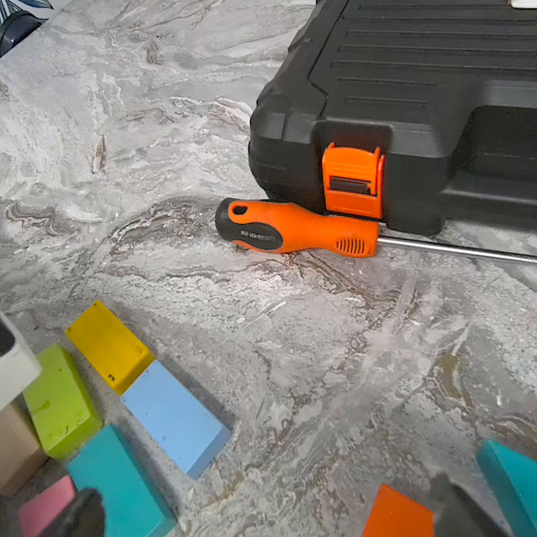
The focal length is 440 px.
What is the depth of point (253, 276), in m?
0.30
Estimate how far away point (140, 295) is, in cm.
31.0
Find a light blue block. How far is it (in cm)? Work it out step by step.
Pixel: (171, 413)
Edges: (136, 380), (213, 457)
Span in the image = sqrt((213 - 136)^2 + (457 - 380)^2) = 109 px
True span ≈ 6.3 cm
Depth = focal length * true span / span in the image = 440 * 6.3 / 109 = 25.4 cm
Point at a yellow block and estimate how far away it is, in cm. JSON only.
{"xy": [114, 350], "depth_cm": 27.4}
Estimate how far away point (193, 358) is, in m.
0.27
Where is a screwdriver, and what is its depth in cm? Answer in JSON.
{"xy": [276, 227], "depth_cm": 28.3}
